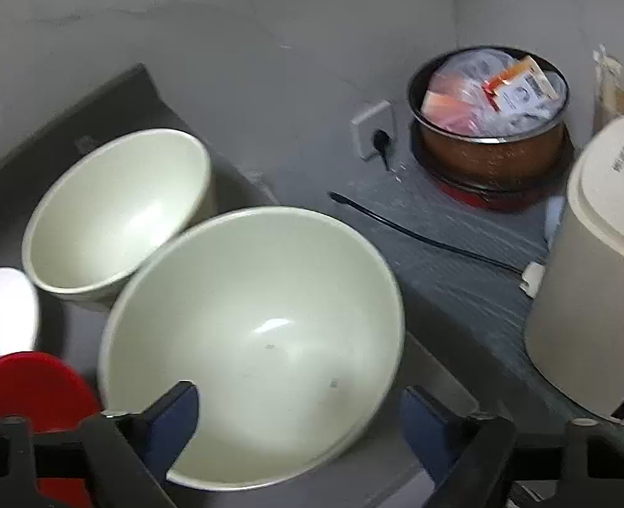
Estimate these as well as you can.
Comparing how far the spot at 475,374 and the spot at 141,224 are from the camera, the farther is the spot at 475,374.
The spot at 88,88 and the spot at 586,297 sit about 0.55 meters from each other.
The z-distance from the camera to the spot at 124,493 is 0.06 meters.
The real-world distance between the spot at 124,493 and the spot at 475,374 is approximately 0.49 meters.
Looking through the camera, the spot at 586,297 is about 0.33 meters away.
